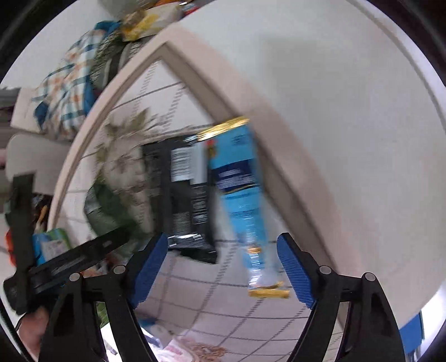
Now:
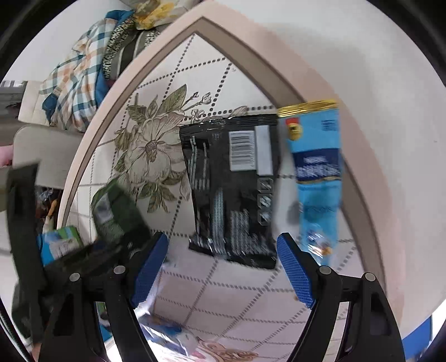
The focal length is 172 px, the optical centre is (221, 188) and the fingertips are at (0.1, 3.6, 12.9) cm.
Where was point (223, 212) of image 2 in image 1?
[172, 216]
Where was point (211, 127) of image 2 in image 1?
[161, 145]
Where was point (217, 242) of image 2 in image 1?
[170, 240]
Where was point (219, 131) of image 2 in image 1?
[167, 149]
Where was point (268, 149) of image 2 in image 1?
[202, 162]
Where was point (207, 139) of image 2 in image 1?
[159, 155]
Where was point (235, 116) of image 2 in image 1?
[180, 135]
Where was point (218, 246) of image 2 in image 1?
[172, 243]
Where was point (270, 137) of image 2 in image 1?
[204, 152]
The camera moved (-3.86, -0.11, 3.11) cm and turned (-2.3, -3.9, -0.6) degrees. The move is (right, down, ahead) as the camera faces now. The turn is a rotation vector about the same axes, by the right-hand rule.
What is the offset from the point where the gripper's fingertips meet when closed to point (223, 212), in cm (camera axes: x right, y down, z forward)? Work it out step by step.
Match in image 1: (172, 216)
Lens distortion: small
With the camera's turn undone = (172, 216) rotated by (2.3, 3.9, 0.6) degrees = (184, 208)
Parallax in x = 184 - 223 = -39 px
Pixels from centre = 184 - 221 = -37 px
Depth = (focal length * move right - pixels from centre * move ahead) / parallax = (172 * (-3.86) - (-37) * 3.11) / (-39) = (-663.92 - (-115.07)) / (-39) = -548.85 / (-39) = 14.1 cm
Right of the camera = (x - centre x) * depth / focal length = (223 - 221) * 14.1 / 172 = 0.2 cm
Down from the camera = (y - centre y) * depth / focal length = (212 - 188) * 14.1 / 172 = 2.0 cm
From the fingertips = (right, down, depth) - fingertips = (0.2, 2.0, 14.1) - (0.1, 3.6, 12.9) = (0.1, -1.6, 1.2) cm
Is that point where the fingertips would close? no
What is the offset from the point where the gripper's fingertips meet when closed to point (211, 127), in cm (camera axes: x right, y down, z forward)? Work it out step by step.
Match in image 1: (161, 145)
Lens distortion: too large to triangulate
Estimated depth: about 13.7 cm
Right of the camera: about -0.9 cm
Down from the camera: about -5.1 cm
From the fingertips = (right, down, depth) - fingertips = (-0.9, -5.1, 13.7) - (0.1, 3.6, 12.9) = (-1.0, -8.7, 0.8) cm
Is that point where the fingertips would close? no
